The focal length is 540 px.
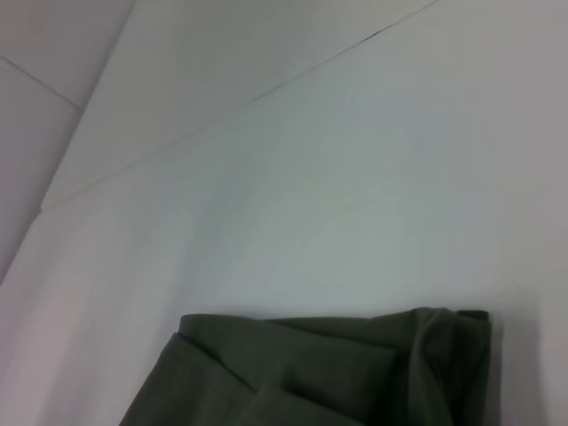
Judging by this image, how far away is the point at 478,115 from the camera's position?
0.321 meters

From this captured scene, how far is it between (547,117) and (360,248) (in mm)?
126

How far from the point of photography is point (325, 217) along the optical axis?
37.5 centimetres

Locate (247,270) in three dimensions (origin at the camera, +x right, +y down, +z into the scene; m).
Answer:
(-0.032, 0.041, 0.411)

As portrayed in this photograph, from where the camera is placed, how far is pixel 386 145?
14.46 inches

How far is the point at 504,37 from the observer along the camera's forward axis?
0.339 m

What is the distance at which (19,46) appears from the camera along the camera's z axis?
3.272 ft

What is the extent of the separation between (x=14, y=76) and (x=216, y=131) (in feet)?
1.986

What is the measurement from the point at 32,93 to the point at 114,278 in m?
0.594

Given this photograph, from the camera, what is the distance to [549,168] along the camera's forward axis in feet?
0.889

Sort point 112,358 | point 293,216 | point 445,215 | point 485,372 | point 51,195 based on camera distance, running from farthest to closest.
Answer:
point 51,195, point 112,358, point 293,216, point 445,215, point 485,372

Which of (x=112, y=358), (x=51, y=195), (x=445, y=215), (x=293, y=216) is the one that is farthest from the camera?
(x=51, y=195)

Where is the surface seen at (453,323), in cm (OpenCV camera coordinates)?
(7.6, 4.9, 25.0)

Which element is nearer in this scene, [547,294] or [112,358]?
[547,294]

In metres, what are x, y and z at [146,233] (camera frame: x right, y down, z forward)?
(-0.150, 0.019, 0.572)

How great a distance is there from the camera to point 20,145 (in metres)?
0.978

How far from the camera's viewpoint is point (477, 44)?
353 mm

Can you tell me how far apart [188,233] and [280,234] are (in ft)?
0.444

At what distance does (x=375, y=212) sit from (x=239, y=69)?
343 mm

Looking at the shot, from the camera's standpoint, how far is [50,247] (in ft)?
2.597

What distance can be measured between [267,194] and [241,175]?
57mm

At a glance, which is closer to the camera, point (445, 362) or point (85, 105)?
point (445, 362)

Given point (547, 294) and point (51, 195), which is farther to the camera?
point (51, 195)
